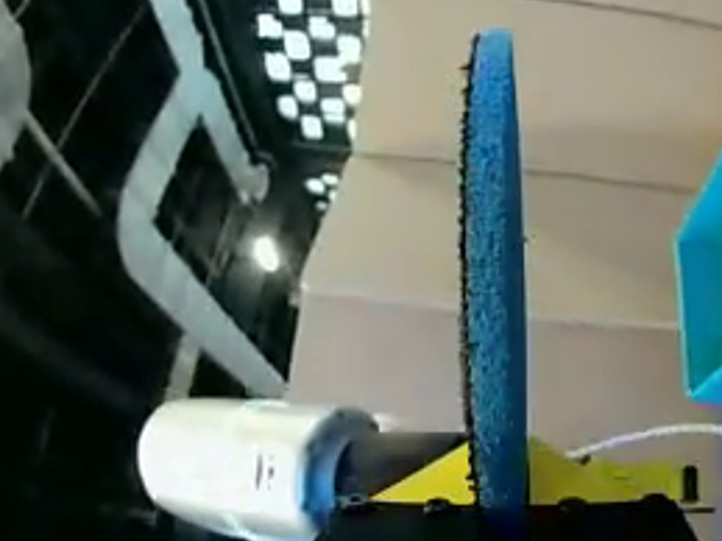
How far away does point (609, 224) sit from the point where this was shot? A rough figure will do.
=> The depth is 223 cm.
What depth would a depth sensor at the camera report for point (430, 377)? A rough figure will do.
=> 203 cm.
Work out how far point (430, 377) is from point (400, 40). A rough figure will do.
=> Estimated: 149 cm.
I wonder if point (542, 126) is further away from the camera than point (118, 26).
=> No.
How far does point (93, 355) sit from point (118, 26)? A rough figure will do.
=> They're about 308 cm apart.
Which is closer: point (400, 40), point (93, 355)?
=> Point (400, 40) is the nearer one.
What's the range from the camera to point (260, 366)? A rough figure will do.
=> Approximately 748 cm.
